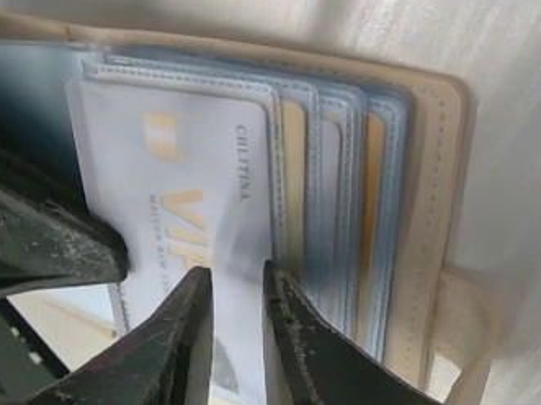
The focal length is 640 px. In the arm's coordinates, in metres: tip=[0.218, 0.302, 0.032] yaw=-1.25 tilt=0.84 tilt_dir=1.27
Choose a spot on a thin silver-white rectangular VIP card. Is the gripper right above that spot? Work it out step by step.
Thin silver-white rectangular VIP card: pixel (174, 160)
Going straight down, the gripper lands at: (295, 248)
Offset right in the image ≈ -0.024 m
Offset up in the image ≈ 0.023 m
Image right, in the arm's axes = (cos(yaw), sin(yaw)) = (cos(-1.25), sin(-1.25)) = (0.315, -0.949)
Image up, in the arm's axes = (-sin(yaw), cos(yaw)) = (0.949, 0.315)
Move = offset right × image right + offset up × image up = -0.024 × (0.315, -0.949) + 0.023 × (0.949, 0.315) = (0.014, 0.030) m
Goal = tip + move = (0.218, 0.302) + (0.014, 0.030) = (0.232, 0.332) m
Length of the move = √(0.014² + 0.030²) = 0.033 m
Lined up (within 0.02 m)? 0.033 ≥ 0.02, so no
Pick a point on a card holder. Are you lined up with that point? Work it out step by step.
Card holder: pixel (442, 319)
Going straight down, the gripper lands at: (295, 248)
Offset right in the image ≈ 0.043 m
Offset up in the image ≈ 0.002 m
Image right, in the arm's axes = (cos(yaw), sin(yaw)) = (cos(-1.25), sin(-1.25)) = (0.315, -0.949)
Image up, in the arm's axes = (-sin(yaw), cos(yaw)) = (0.949, 0.315)
Move = offset right × image right + offset up × image up = 0.043 × (0.315, -0.949) + 0.002 × (0.949, 0.315) = (0.015, -0.040) m
Goal = tip + move = (0.218, 0.302) + (0.015, -0.040) = (0.233, 0.262) m
Length of the move = √(0.015² + (-0.040)²) = 0.043 m
Lined up (within 0.02 m)? 0.043 ≥ 0.02, so no
